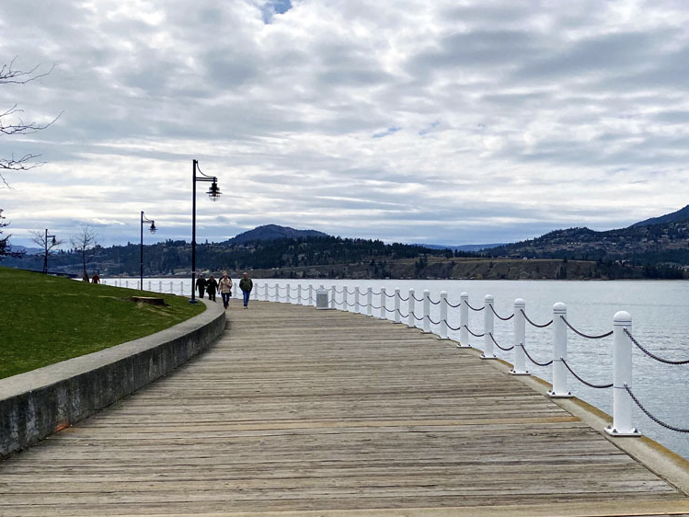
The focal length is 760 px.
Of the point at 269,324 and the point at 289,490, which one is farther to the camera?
the point at 269,324

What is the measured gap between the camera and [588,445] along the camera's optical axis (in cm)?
656

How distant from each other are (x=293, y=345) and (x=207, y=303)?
1877 cm

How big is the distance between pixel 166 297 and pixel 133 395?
28094mm

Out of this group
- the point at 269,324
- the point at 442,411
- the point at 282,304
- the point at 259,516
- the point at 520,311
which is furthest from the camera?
the point at 282,304

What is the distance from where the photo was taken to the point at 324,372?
12289 mm

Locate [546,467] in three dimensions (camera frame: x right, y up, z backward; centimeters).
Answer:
(161, -167, -585)

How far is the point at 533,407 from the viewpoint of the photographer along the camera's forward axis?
854 cm

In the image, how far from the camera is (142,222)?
58.5 meters

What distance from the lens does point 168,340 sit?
41.6 feet

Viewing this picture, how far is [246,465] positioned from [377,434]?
5.04ft

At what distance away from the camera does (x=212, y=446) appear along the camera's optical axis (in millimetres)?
6978

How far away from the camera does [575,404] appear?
27.9 ft

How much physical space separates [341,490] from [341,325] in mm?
19206

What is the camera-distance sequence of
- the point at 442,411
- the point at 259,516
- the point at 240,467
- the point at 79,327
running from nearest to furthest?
the point at 259,516 → the point at 240,467 → the point at 442,411 → the point at 79,327

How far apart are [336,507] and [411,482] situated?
78 cm

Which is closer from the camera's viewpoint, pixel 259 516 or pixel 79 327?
pixel 259 516

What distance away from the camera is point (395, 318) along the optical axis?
26403 mm

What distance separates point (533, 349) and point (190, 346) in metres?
39.3

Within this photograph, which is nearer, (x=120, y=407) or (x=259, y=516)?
(x=259, y=516)

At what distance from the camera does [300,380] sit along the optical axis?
11.4 metres

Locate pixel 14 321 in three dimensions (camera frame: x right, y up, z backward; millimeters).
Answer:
(-8162, -1599, -19658)

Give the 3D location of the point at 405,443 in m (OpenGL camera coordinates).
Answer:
(0.56, -1.70, -6.85)
